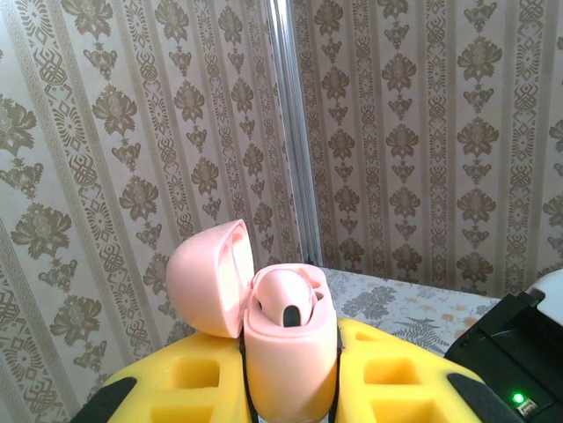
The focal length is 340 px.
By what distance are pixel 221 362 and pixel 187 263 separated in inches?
0.82

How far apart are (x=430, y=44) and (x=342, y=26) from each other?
18.6 centimetres

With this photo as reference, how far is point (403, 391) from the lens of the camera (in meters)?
0.057

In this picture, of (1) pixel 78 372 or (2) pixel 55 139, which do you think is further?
(1) pixel 78 372

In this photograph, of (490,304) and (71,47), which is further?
(490,304)

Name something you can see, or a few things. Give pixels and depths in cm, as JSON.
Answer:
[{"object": "case", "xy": [264, 317], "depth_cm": 7.1}]

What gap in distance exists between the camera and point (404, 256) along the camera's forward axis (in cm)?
80.0

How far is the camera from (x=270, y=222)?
0.821 meters

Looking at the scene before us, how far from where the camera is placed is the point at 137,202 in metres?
0.544

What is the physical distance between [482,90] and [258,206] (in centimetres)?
49.3

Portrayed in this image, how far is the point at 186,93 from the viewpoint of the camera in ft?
1.978

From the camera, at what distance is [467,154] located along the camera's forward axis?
2.135 ft

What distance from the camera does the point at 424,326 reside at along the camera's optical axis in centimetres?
59.6

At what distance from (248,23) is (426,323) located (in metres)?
0.686

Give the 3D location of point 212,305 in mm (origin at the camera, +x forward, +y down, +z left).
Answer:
(66, 18, 14)

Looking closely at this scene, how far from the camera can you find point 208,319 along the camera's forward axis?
68 millimetres

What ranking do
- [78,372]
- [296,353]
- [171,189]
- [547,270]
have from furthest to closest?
1. [547,270]
2. [171,189]
3. [78,372]
4. [296,353]

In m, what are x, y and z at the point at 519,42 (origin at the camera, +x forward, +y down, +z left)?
(0.554, -0.276, -0.384)
